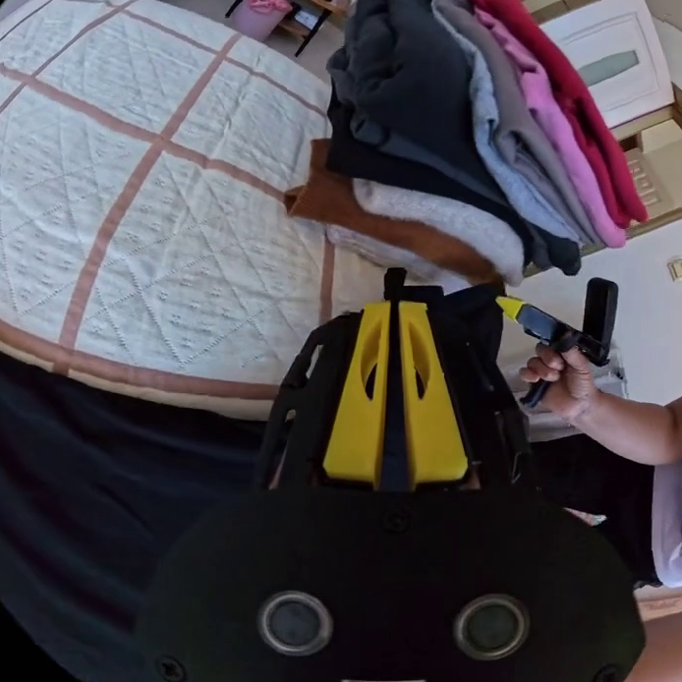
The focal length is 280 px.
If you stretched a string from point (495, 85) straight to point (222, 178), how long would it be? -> The distance is about 23.2 cm.
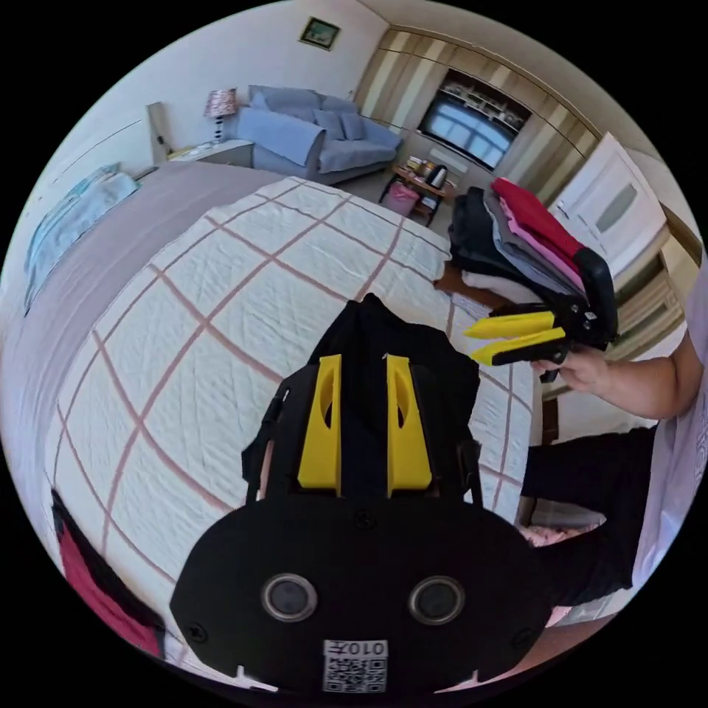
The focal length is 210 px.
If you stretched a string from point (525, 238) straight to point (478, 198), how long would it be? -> The distance is about 21.1 cm.
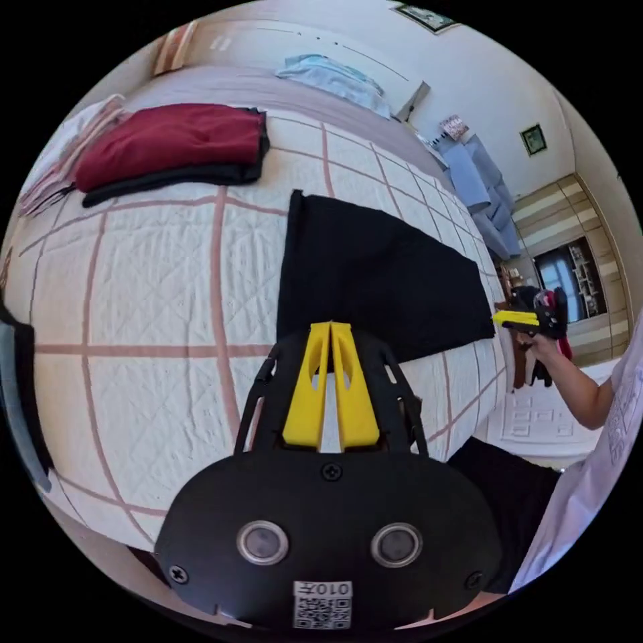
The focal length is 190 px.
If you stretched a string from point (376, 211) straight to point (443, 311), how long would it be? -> The distance is about 24.7 cm.
